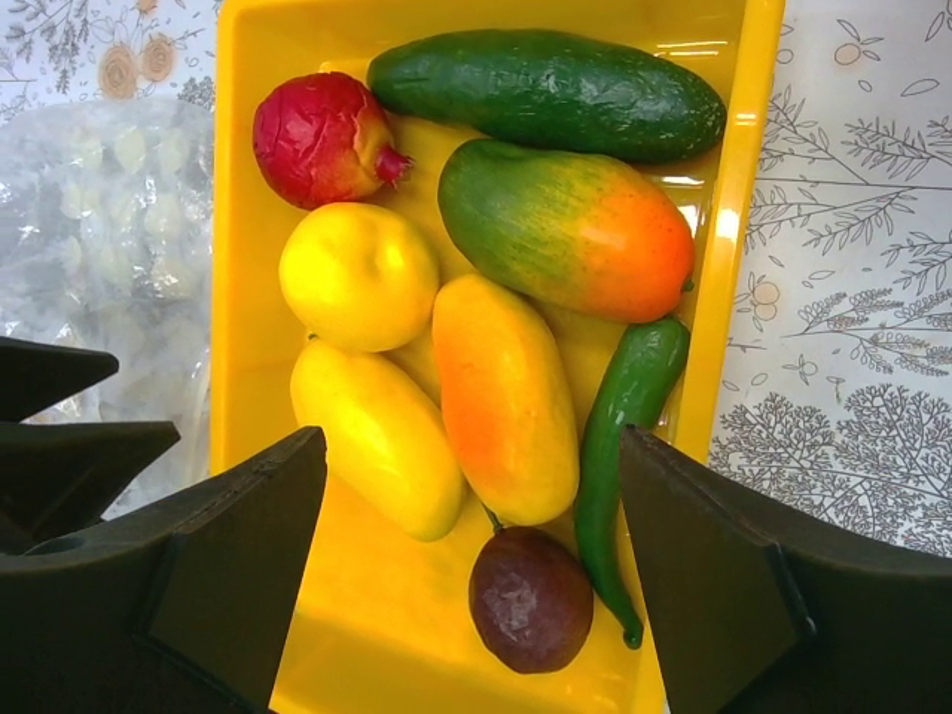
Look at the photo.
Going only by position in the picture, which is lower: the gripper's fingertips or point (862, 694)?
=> Point (862, 694)
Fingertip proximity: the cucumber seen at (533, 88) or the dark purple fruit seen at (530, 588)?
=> The dark purple fruit
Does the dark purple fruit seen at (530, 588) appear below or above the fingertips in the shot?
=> Below
